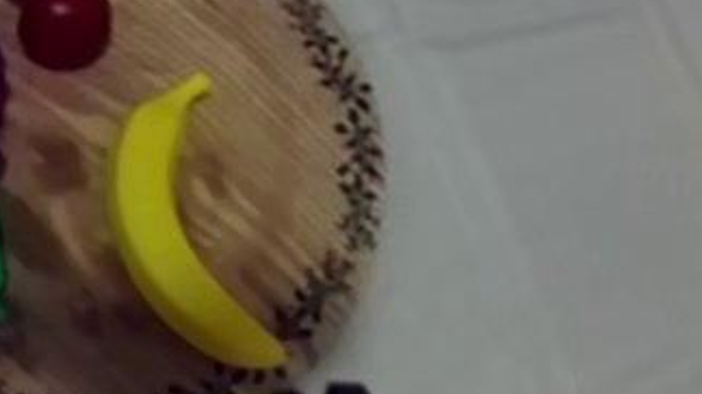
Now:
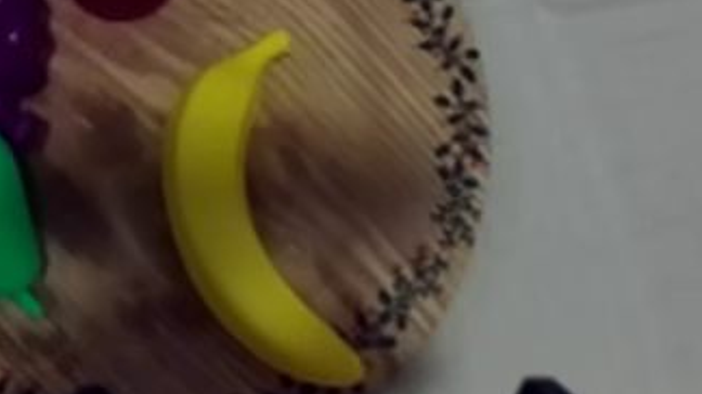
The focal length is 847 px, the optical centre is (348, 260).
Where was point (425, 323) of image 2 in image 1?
[337, 316]
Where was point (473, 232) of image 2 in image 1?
[374, 237]
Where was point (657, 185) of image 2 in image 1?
[538, 193]
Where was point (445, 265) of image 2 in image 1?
[351, 266]
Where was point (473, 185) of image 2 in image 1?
[371, 197]
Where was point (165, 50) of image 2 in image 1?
[104, 94]
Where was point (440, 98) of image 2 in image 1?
[339, 126]
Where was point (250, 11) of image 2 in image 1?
[174, 60]
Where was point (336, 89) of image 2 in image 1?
[250, 123]
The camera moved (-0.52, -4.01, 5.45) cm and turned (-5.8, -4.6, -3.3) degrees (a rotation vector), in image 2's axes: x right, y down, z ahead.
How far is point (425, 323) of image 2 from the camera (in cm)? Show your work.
Same point in image 1: (337, 316)
Lens distortion: small
Without the rotation = (337, 316) rotated by (5.8, 4.6, 3.3) degrees = (404, 231)
Parallax in y = 231 − 323 = -92 px
Pixels from centre = 231 − 260 = -29 px
Depth = (focal length × move down − pixels from centre × move ahead) / parallax = (847 × (-4.01) − (-29) × 5.45) / (-92) = (-3396.47 − (-158.05)) / (-92) = -3238.42 / (-92) = 35.2 cm
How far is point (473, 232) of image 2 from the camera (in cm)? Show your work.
Same point in image 1: (374, 237)
Lens distortion: small
Without the rotation = (374, 237) rotated by (5.8, 4.6, 3.3) degrees = (447, 154)
Parallax in y = 154 − 232 = -78 px
Pixels from centre = 154 − 260 = -106 px
Depth = (focal length × move down − pixels from centre × move ahead) / parallax = (847 × (-4.01) − (-106) × 5.45) / (-78) = (-3396.47 − (-577.7)) / (-78) = -2818.77 / (-78) = 36.1 cm
